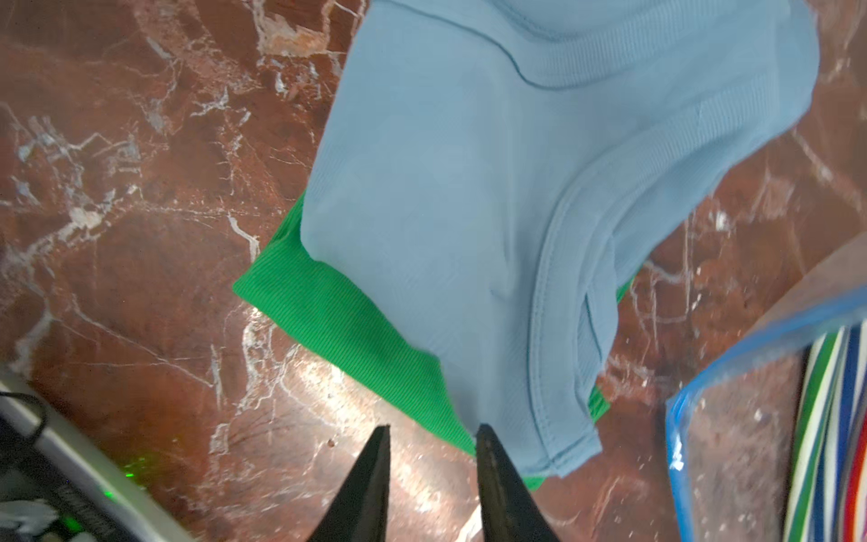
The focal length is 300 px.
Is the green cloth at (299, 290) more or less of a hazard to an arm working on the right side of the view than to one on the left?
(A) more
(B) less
B
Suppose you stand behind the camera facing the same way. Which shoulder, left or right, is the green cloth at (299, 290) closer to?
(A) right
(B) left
B
